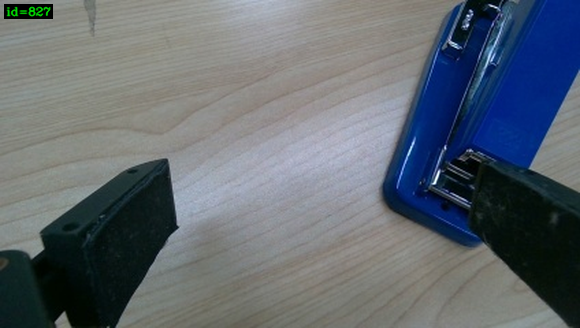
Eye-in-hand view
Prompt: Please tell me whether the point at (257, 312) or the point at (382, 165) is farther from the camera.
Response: the point at (382, 165)

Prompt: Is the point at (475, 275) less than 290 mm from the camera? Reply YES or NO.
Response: YES

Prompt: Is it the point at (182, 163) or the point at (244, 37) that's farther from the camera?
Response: the point at (244, 37)

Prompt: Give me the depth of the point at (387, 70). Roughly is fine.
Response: 161 mm

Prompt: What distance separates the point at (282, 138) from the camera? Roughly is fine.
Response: 148 mm

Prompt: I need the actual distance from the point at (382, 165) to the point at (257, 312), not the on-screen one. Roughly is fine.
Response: 88 mm

